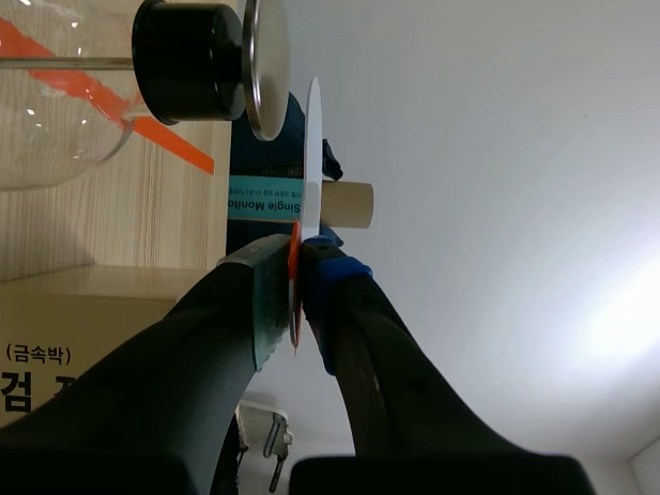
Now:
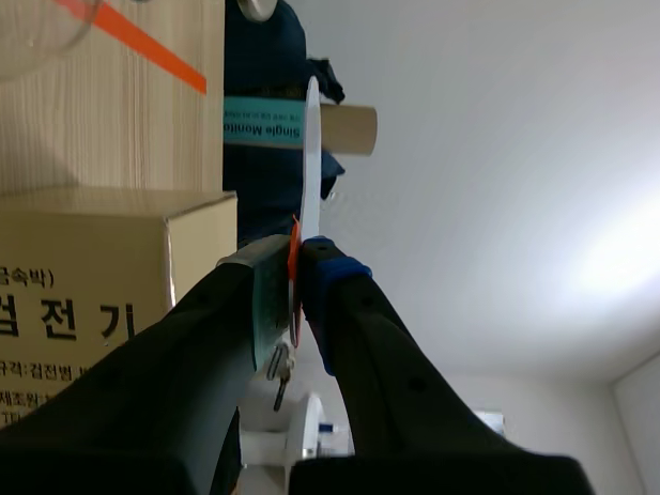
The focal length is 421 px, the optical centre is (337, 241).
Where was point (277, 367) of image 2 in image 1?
[274, 442]
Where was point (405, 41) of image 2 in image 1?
[399, 121]
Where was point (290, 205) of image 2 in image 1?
hidden
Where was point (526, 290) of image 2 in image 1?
[529, 358]
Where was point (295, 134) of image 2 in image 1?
[296, 208]
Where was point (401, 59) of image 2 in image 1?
[395, 137]
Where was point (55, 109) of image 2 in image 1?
[79, 196]
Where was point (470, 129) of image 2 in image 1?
[463, 201]
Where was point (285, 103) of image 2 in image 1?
[286, 180]
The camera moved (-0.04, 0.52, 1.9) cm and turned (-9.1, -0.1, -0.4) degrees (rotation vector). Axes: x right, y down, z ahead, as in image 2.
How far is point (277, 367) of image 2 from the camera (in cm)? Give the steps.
Same point in image 1: (274, 442)
Lens distortion: small
With the camera's turn undone = (274, 442) rotated by (9.1, 0.1, 0.4) degrees = (277, 365)
Parallax in y = 365 - 367 = -2 px, too small to triangulate
Estimated depth ≈ 229.2 cm
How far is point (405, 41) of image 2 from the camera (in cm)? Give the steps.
Same point in image 1: (399, 121)
Lens distortion: small
With the camera's turn undone = (399, 121) rotated by (9.1, 0.1, 0.4) degrees = (405, 45)
Parallax in y = 45 - 41 = 4 px, too small to triangulate
Estimated depth ≈ 104.9 cm
